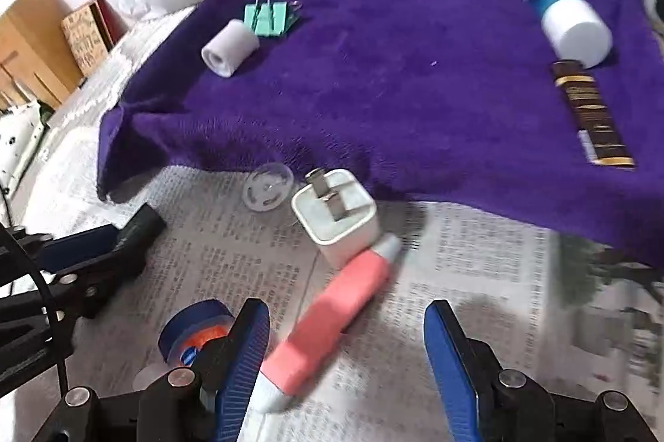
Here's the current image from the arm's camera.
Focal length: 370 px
Can you tell whether the small white adapter @ (334, 208) is broader than 12 millimetres?
A) No
B) Yes
B) Yes
What's the range from the camera to the small white adapter @ (334, 208)?
A) 72 millimetres
B) 132 millimetres
B) 132 millimetres
Find the distance between the brown-gold tube @ (604, 147) and the camera.
A) 257 millimetres
B) 135 millimetres
C) 71 millimetres
D) 488 millimetres
B) 135 millimetres
